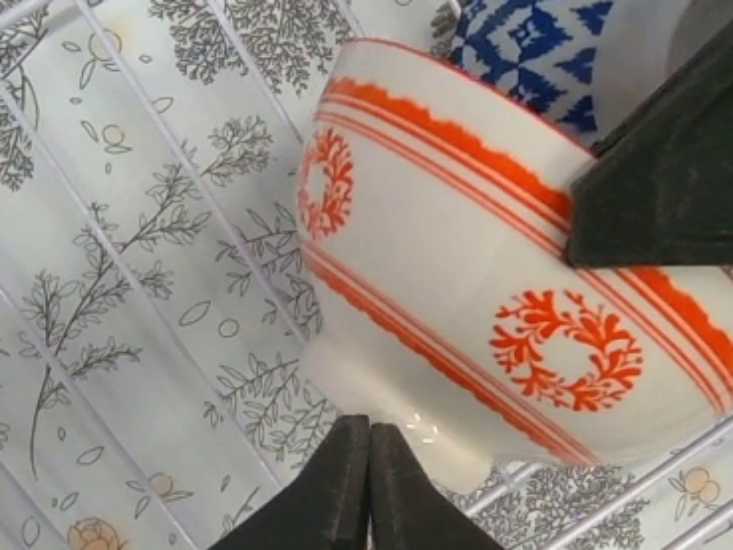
more distant of the spot at pixel 422,34 / the spot at pixel 507,183 = the spot at pixel 422,34
larger camera distance the spot at pixel 144,304 or the spot at pixel 561,183 = the spot at pixel 144,304
larger camera distance the spot at pixel 728,243 or the spot at pixel 122,145 = the spot at pixel 122,145
